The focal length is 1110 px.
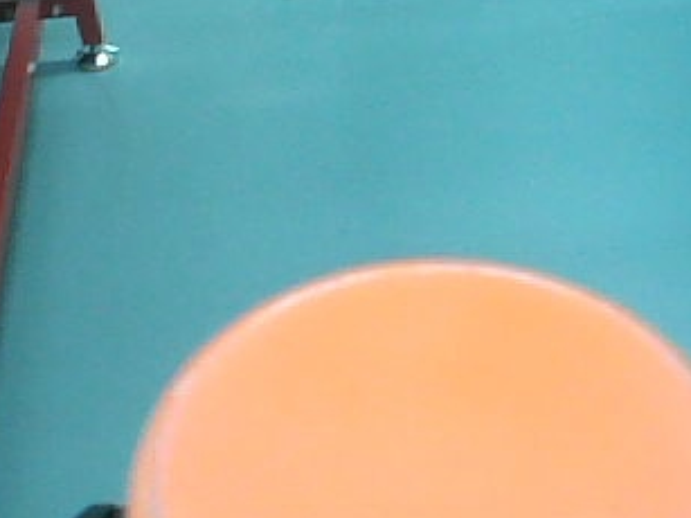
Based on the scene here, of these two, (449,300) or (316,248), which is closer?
(449,300)

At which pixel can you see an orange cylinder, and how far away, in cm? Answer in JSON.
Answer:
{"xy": [446, 489], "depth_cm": 9.1}

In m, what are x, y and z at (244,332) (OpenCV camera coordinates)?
(-0.009, 0.007, 0.103)

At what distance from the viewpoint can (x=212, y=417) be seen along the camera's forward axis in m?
0.095

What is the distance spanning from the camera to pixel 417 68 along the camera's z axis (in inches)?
80.89

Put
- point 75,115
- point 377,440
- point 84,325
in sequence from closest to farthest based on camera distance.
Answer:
1. point 377,440
2. point 84,325
3. point 75,115

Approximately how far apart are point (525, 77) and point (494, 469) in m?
1.985

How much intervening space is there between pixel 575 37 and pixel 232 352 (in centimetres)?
210.3

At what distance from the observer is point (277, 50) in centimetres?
212.1

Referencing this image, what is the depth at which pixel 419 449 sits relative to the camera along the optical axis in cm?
9.4

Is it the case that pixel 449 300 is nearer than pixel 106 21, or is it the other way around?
pixel 449 300

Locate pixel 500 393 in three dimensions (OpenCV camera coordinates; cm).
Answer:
(1.4, 1.2, 9.7)

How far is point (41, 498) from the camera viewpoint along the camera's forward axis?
1394 mm

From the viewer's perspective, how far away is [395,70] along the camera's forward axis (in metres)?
2.051

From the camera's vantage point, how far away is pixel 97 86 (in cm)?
205.5

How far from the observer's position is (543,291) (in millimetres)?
103

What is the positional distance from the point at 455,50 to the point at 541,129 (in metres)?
0.289
